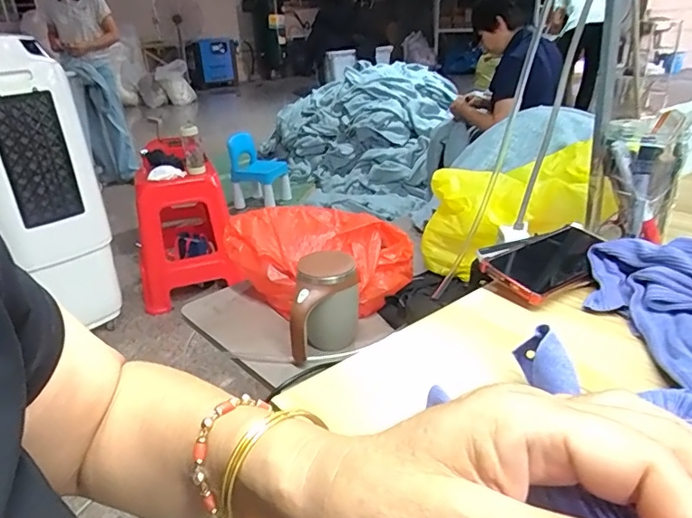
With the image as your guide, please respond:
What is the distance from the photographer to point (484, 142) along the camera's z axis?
3.567 ft

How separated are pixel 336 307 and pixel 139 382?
0.429m

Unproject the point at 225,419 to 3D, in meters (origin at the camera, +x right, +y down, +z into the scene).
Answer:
(-0.058, 0.078, 0.241)

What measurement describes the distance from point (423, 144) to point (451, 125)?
0.343m

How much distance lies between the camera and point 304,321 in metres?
0.703

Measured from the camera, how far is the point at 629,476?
0.476 ft

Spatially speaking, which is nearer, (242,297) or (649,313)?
(649,313)

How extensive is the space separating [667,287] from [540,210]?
28.5 centimetres

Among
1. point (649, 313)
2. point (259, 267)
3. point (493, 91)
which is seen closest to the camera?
point (649, 313)

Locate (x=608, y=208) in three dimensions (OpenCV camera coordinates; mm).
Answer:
(323, -62, 641)

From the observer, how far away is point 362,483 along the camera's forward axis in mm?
163

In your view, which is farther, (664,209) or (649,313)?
(664,209)

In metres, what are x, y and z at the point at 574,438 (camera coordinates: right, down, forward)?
(0.066, 0.052, 0.150)

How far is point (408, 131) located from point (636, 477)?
2780mm

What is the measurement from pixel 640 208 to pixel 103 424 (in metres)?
0.600

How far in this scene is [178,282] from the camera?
186.6cm

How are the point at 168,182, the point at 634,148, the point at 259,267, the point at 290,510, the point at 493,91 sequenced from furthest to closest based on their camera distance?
the point at 493,91
the point at 168,182
the point at 259,267
the point at 634,148
the point at 290,510

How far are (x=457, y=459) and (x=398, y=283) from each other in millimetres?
741

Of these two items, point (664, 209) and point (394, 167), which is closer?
point (664, 209)

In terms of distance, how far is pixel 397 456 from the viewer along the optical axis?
164mm

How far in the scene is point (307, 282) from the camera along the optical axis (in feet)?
2.327

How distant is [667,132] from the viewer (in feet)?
1.866

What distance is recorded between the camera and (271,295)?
33.88 inches
